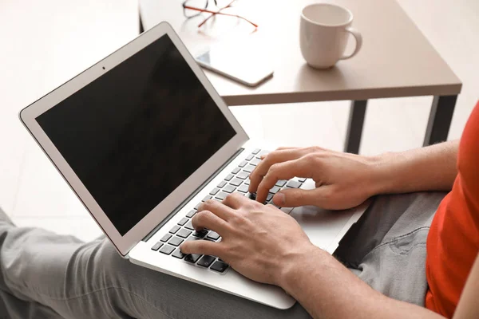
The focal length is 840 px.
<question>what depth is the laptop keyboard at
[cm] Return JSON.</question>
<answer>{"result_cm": 109.3}</answer>
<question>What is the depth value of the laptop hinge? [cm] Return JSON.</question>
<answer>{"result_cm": 109.2}</answer>
